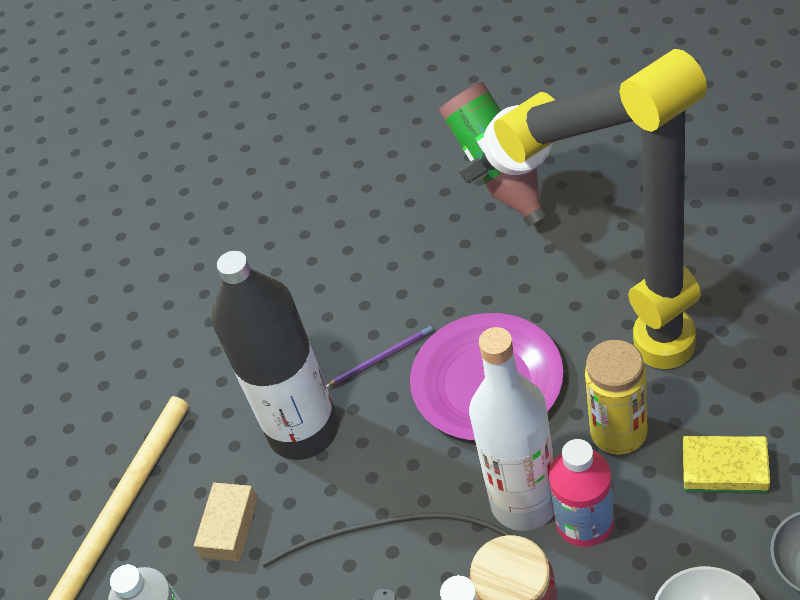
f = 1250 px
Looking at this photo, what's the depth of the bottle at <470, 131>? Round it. 1.5m
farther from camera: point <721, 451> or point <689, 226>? Point <689, 226>
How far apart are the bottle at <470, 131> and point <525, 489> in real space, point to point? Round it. 0.5m
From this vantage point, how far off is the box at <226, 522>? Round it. 1.4m
